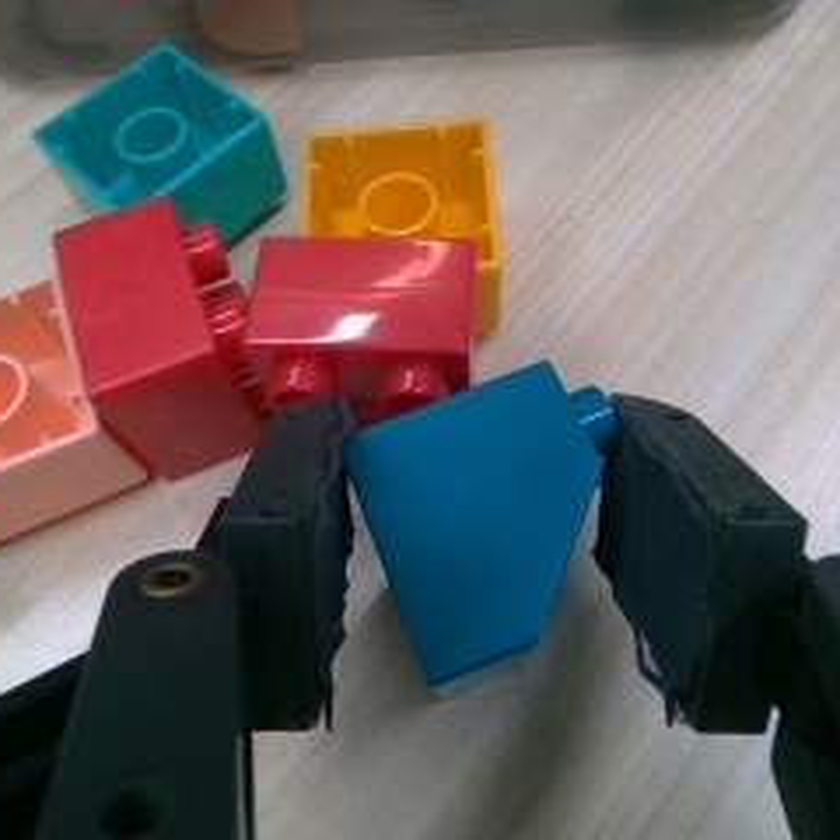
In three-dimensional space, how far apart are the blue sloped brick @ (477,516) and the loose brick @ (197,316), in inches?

About 2.0 in.

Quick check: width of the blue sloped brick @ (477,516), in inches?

About 1.0 in.

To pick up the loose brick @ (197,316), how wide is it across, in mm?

About 24 mm.

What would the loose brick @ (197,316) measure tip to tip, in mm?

About 43 mm.

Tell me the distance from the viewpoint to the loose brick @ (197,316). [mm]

About 108 mm.

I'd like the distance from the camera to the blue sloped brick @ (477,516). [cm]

About 8.3 cm.

